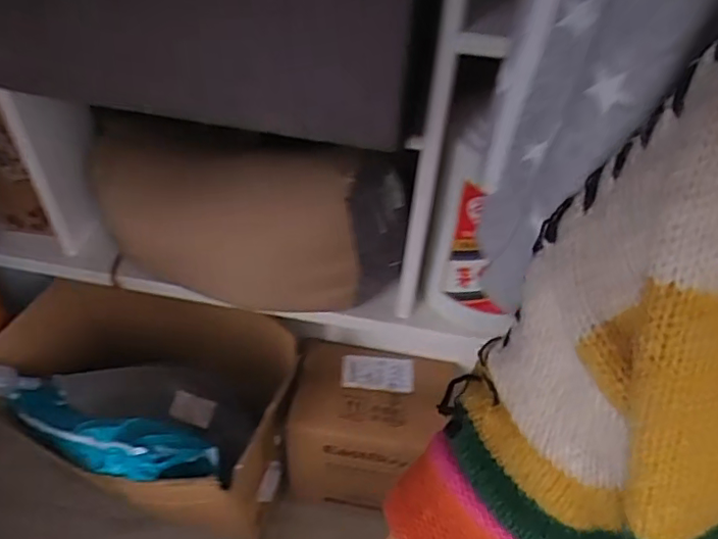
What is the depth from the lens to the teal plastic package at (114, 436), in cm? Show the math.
Edges: (8, 405), (216, 474)
Real size across the view ≈ 34.6 cm
Apparent size = √((216 − 8)² + (474 − 405)²) = 219 px
Focal length ≈ 580 px
Distance from the camera = focal length × real size ÷ apparent size = 580 × 34.6 ÷ 219 = 91.6 cm
